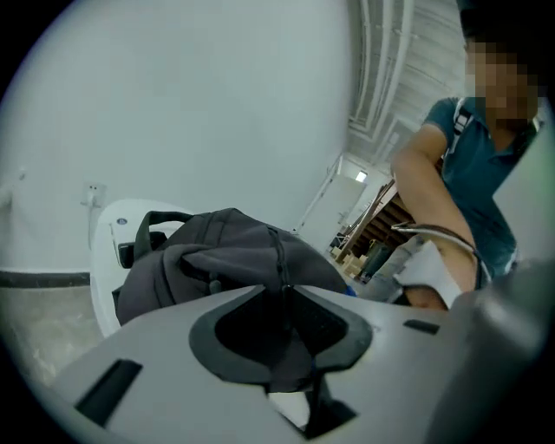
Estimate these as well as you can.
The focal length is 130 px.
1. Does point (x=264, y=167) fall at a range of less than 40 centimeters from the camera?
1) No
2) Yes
1
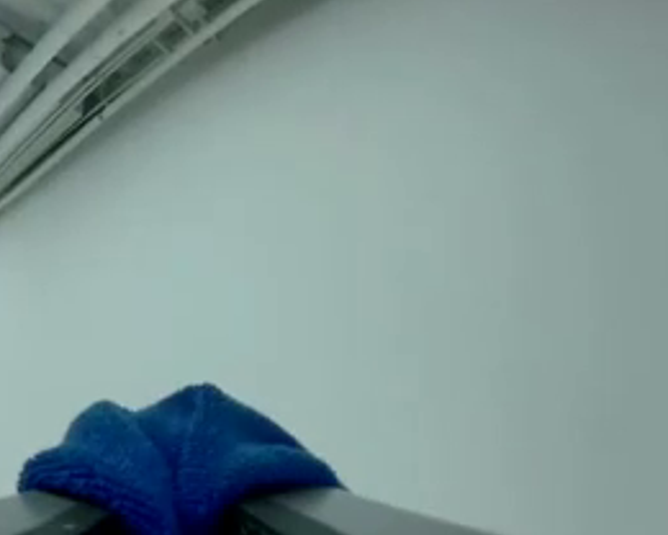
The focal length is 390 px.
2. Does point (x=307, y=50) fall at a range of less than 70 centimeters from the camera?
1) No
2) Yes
1
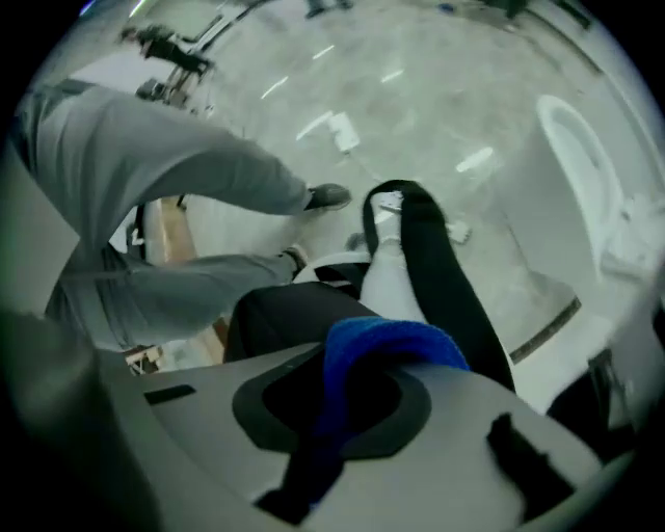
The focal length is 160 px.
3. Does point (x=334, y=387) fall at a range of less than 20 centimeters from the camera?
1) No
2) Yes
2
